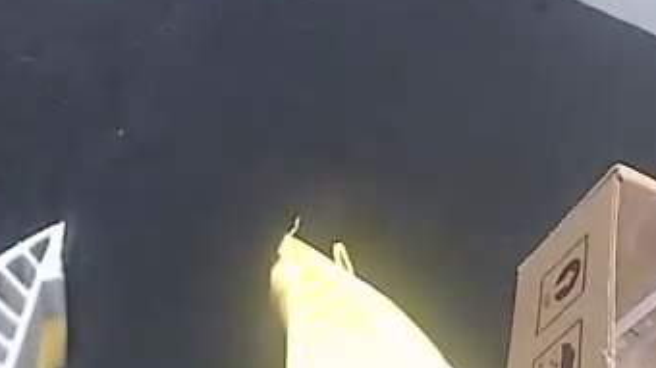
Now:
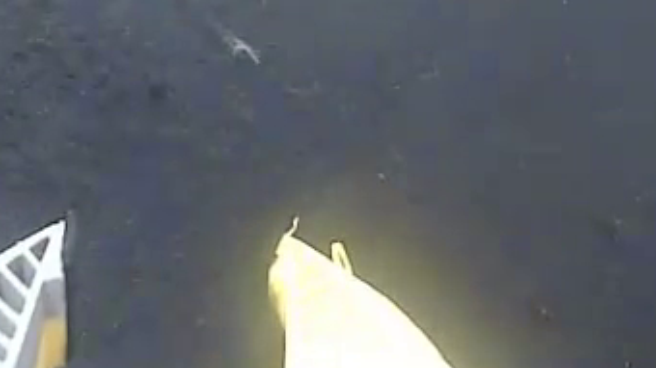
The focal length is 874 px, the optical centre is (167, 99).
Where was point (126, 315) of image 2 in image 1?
out of view
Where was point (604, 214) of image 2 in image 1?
[336, 138]
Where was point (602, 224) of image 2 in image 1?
[334, 148]
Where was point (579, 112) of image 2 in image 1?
[310, 46]
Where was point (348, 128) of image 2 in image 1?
[84, 90]
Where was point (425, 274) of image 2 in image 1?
[166, 222]
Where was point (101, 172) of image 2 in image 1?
out of view
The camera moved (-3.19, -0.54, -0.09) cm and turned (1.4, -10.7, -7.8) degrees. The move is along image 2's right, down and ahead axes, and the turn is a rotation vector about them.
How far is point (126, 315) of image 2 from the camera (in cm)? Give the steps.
Same point in image 1: out of view, so can't triangulate
Depth ≈ 21.4 cm
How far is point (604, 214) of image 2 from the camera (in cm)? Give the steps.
Same point in image 1: (336, 138)
Lens distortion: small
Corrected for the turn = (336, 138) rotated by (-1.4, 10.7, 7.8) degrees = (505, 198)
Shift in x = 505 - 604 = -99 px
Pixels from centre = 505 - 167 = 338 px
Depth = (focal length * move right - pixels from centre * move ahead) / shift = (874 * (-3.19) - 338 * (-0.09)) / (-99) = (-2788.06 - (-30.42)) / (-99) = -2757.64 / (-99) = 27.9 cm
